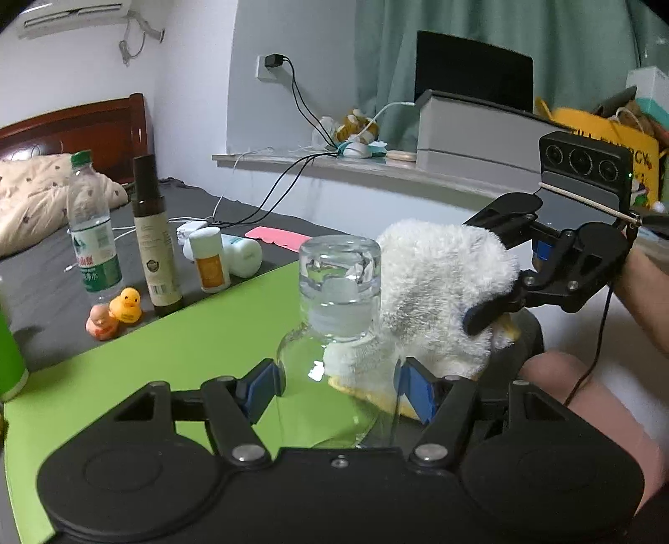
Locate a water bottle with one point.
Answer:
(94, 234)

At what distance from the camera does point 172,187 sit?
119.1 centimetres

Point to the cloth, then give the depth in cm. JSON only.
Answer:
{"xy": [443, 293], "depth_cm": 17.2}

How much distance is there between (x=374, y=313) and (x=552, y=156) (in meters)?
0.22

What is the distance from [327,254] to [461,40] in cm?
73.5

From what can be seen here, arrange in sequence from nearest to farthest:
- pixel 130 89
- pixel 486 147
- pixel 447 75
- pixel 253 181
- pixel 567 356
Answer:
pixel 567 356
pixel 486 147
pixel 447 75
pixel 253 181
pixel 130 89

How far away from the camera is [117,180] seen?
1.43 m

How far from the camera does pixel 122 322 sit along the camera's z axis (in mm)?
324

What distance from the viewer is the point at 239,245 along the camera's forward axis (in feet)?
1.39

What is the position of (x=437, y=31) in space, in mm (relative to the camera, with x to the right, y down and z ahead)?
(363, -972, 836)

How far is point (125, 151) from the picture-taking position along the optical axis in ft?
4.63

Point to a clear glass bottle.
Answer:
(335, 310)

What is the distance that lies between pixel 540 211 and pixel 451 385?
0.630 feet

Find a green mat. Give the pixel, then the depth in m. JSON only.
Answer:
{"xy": [167, 347], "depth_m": 0.291}

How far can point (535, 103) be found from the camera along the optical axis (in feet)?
2.01

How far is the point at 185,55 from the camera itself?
3.379 feet

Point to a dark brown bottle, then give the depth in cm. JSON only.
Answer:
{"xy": [155, 239], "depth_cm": 30.4}

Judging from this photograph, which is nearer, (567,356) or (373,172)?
(567,356)

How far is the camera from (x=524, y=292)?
162 millimetres

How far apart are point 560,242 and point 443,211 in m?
0.33

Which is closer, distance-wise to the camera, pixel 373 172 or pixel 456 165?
pixel 456 165

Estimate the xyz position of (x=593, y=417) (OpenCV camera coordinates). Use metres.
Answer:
(0.257, 0.133, 0.216)
